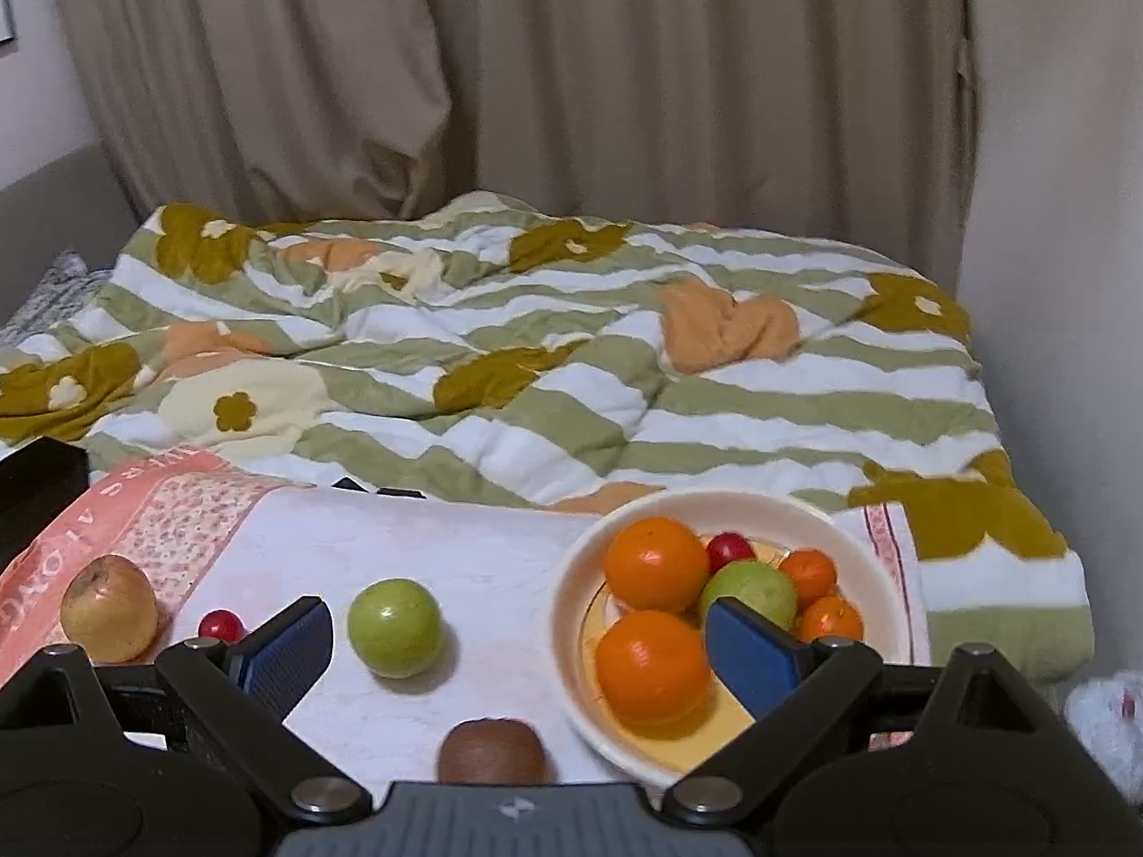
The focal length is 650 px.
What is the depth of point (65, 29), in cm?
119.7
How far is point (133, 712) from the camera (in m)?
0.08
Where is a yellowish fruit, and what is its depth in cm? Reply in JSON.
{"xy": [110, 613], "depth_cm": 34.6}
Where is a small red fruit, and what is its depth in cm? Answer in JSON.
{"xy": [730, 546], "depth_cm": 36.4}
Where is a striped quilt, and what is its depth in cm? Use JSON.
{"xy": [488, 349], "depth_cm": 96.6}
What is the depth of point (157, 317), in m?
1.12
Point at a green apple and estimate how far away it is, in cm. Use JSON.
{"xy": [396, 621], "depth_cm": 33.7}
